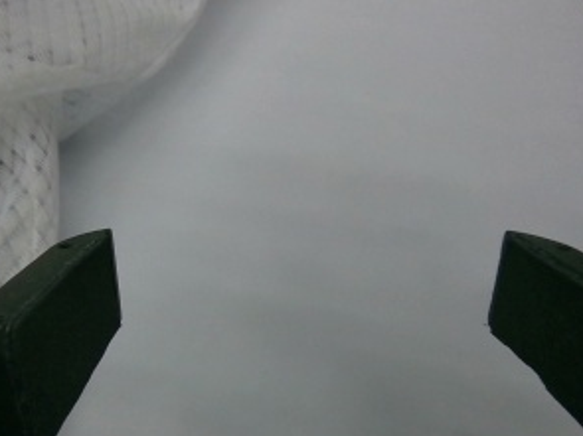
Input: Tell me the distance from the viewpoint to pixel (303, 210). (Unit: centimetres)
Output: around 16.9 cm
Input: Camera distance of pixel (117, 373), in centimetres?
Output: around 12.9 cm
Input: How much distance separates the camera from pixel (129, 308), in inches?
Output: around 5.6 in
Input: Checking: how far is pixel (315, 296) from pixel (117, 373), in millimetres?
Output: around 68 mm
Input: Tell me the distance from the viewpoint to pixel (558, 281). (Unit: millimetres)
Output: around 80 mm
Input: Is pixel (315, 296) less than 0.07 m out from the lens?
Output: no
